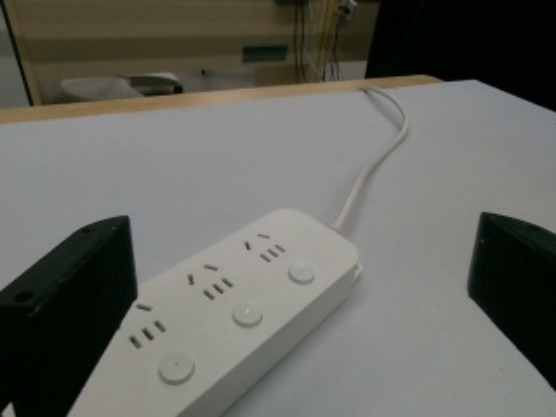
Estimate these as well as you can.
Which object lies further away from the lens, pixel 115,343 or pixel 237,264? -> pixel 237,264
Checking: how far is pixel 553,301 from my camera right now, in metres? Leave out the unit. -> 0.073
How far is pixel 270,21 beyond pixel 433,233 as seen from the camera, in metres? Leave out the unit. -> 1.161
